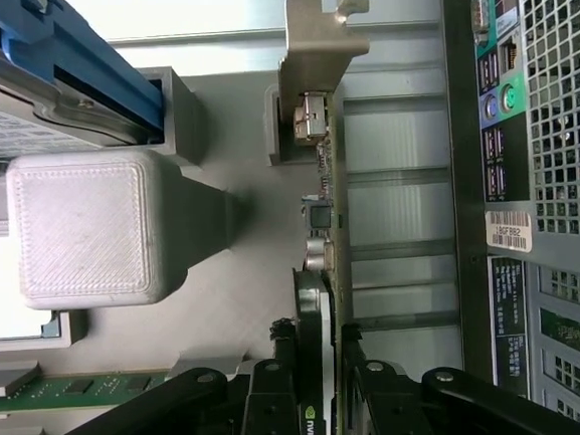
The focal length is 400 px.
depth of the green memory stick at (x=69, y=390)
Measure in inches. Digits only. Answer: 7.6
what depth is the grey printed block at (x=84, y=229) at
Measure in inches. Digits only. Answer: 2.7
how far away is the green memory stick at (x=69, y=390) from the grey printed block at (x=84, y=229)
Measure in inches. Digits only. Answer: 6.5
the depth at point (x=330, y=308)? Measure in inches. Digits only. Answer: 5.3
Judging from the image, how far is point (x=325, y=120) from point (x=234, y=196)? Measure in inches. Digits only. Answer: 3.4
